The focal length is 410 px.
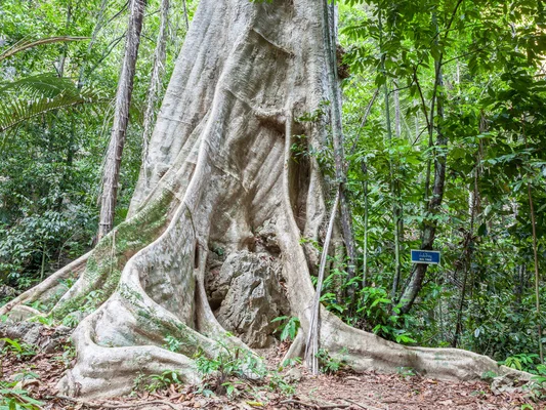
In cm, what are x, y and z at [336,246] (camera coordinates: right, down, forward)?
(73, 48, 476)

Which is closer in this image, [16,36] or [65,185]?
[65,185]

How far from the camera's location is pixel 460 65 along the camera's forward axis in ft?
40.6

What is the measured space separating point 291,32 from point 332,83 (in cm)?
180

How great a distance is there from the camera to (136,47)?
206 inches

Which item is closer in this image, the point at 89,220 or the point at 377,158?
the point at 377,158

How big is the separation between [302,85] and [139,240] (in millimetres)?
3223

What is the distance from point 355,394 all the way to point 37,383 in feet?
7.51

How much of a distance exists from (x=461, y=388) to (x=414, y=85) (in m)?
3.08

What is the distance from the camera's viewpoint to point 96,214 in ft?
22.1

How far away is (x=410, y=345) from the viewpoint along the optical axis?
4.22 meters

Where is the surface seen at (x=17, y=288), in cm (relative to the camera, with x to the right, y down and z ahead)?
(-389, 127, 622)

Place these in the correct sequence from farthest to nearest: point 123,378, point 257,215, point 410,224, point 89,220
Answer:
point 89,220, point 257,215, point 410,224, point 123,378

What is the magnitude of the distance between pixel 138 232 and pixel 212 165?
4.19 ft

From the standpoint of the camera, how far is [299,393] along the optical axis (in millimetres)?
3050

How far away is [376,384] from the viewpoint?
142 inches

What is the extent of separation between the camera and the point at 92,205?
22.5ft

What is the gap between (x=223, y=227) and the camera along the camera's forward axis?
5.15m

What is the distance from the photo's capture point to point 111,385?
107 inches

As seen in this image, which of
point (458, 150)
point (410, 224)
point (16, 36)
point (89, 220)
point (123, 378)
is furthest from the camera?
point (16, 36)

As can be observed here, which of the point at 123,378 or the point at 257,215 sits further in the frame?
the point at 257,215

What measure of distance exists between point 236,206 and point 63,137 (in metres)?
3.99

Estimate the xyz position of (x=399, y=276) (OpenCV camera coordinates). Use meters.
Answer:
(1.28, 0.72, 4.24)
